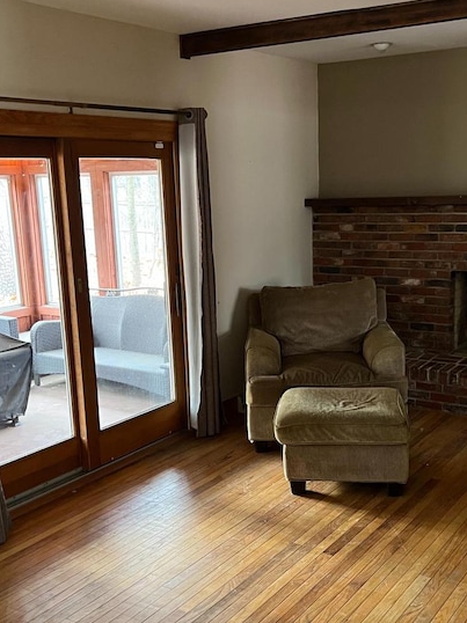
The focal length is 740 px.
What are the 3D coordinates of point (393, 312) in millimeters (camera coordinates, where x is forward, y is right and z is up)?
(5552, 1211, -5)

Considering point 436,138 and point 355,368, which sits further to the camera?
point 436,138

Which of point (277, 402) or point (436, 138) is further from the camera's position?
point (436, 138)

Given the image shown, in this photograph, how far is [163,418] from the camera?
466 cm

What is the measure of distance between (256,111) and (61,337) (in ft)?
7.12

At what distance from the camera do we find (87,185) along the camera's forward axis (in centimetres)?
405

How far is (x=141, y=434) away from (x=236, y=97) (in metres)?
2.28

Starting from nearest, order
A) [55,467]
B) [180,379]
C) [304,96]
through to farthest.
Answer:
[55,467]
[180,379]
[304,96]

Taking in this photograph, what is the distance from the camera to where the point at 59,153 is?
386 centimetres

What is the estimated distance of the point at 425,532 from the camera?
3335 mm

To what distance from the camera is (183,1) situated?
142 inches

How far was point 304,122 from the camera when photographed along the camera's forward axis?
5.67m

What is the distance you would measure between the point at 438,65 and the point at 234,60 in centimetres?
147

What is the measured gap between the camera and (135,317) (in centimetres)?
442

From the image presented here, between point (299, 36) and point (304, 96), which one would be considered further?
point (304, 96)

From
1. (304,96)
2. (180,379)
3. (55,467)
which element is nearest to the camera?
(55,467)

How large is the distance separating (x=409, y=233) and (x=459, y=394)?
1.24 metres

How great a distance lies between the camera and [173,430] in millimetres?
4739

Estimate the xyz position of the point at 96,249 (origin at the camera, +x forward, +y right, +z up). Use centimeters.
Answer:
(414, -75, 34)

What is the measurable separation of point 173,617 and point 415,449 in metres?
2.06

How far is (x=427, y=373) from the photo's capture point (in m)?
5.02

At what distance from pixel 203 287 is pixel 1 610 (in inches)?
88.1

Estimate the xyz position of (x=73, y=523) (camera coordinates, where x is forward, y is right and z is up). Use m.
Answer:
(3.63, -0.77, -1.03)
